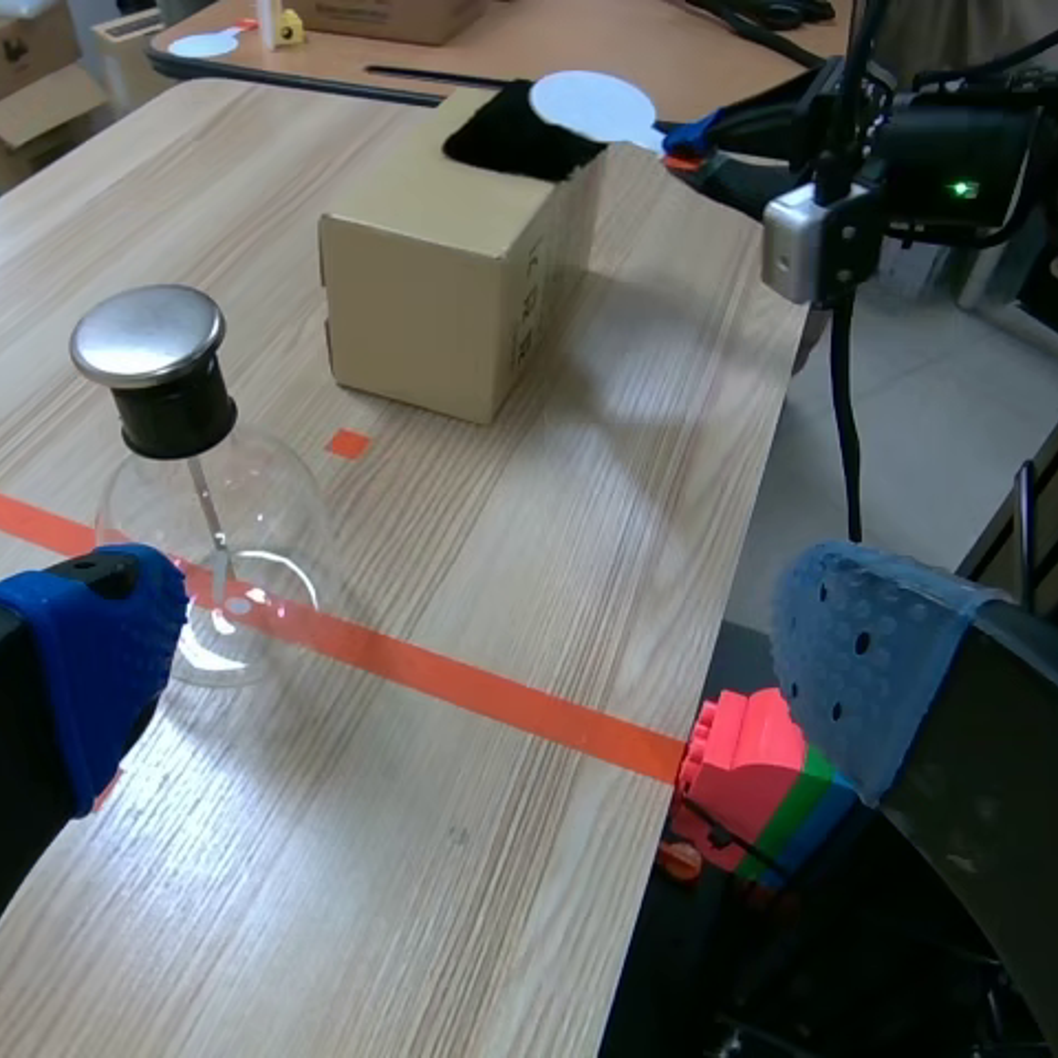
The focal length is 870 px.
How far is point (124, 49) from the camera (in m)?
1.878
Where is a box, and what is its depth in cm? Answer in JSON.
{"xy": [9, 54], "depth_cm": 201.8}
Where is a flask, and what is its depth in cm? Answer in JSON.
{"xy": [206, 490], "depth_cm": 31.2}
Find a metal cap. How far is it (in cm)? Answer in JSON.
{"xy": [146, 336], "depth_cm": 27.3}
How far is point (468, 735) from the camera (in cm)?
34.9
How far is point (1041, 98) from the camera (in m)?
0.345
